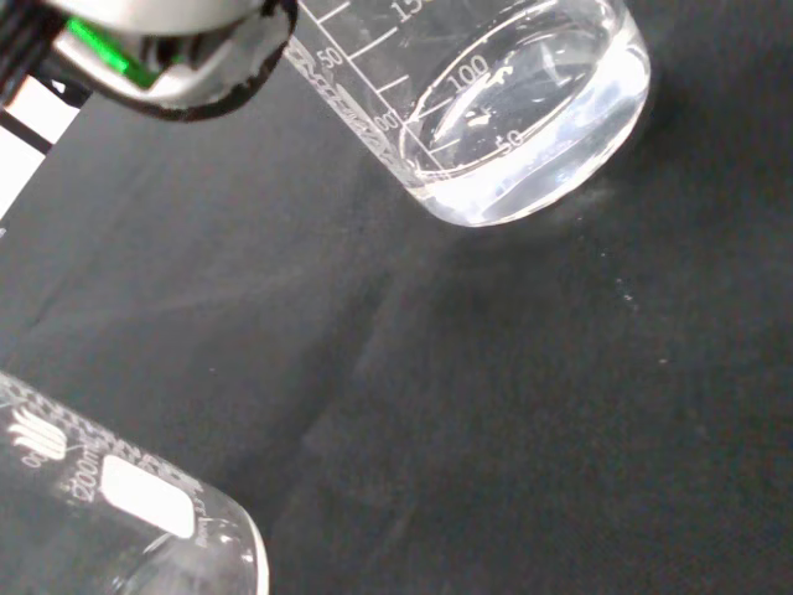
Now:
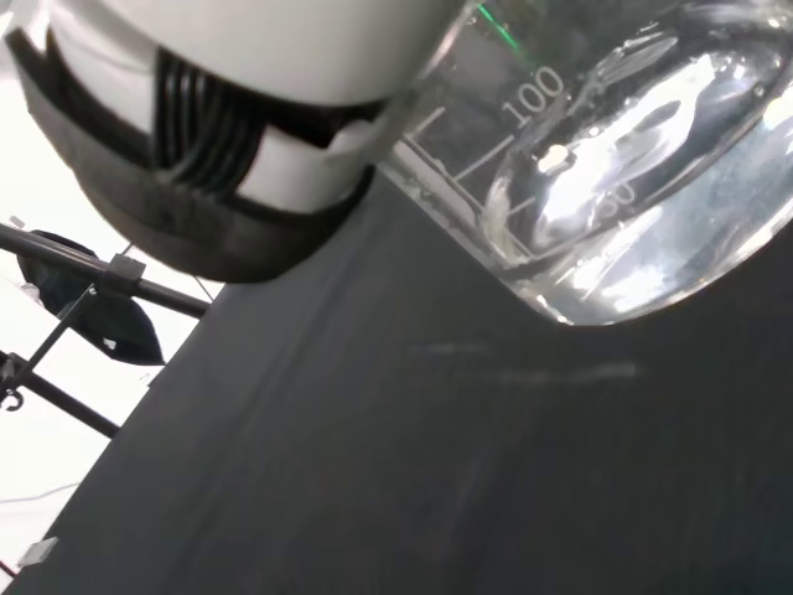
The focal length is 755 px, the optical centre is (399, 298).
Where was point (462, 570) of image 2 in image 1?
[358, 194]
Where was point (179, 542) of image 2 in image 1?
[115, 213]
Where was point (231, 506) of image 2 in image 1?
[163, 179]
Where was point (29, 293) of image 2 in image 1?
out of view
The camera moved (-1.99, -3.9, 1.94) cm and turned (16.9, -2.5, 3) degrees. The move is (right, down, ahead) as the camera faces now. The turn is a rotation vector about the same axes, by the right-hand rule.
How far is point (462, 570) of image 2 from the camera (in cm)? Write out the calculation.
In image 1: (358, 194)
Lens distortion: small
Without the rotation = (358, 194) rotated by (-16.9, 2.5, -3) degrees = (392, 420)
Disparity in y = 420 - 570 = -150 px
Pixels from centre = 420 - 298 = 122 px
Depth = (focal length × move down - pixels from centre × move ahead) / disparity = (755 × (-3.9) - 122 × 1.94) / (-150) = (-2944.5 - 236.68) / (-150) = -3181.18 / (-150) = 21.2 cm
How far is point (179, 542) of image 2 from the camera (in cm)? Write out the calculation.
In image 1: (115, 213)
Lens distortion: small
Without the rotation = (115, 213) rotated by (-16.9, 2.5, -3) degrees = (151, 451)
Disparity in y = 451 - 542 = -91 px
Pixels from centre = 451 - 298 = 153 px
Depth = (focal length × move down - pixels from centre × move ahead) / disparity = (755 × (-3.9) - 153 × 1.94) / (-91) = (-2944.5 - 296.82) / (-91) = -3241.32 / (-91) = 35.6 cm
